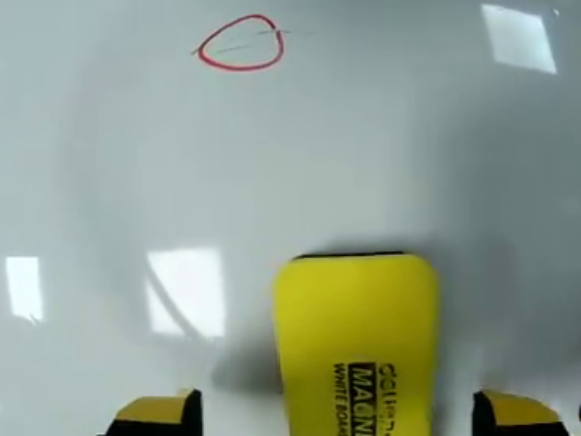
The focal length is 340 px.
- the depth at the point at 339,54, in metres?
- 0.126 metres
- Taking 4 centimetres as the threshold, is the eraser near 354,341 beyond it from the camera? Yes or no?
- yes
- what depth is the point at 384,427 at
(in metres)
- 0.089 metres
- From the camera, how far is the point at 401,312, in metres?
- 0.092 metres
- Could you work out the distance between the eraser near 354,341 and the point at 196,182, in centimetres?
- 8.5 centimetres
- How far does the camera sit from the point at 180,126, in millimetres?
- 134 millimetres
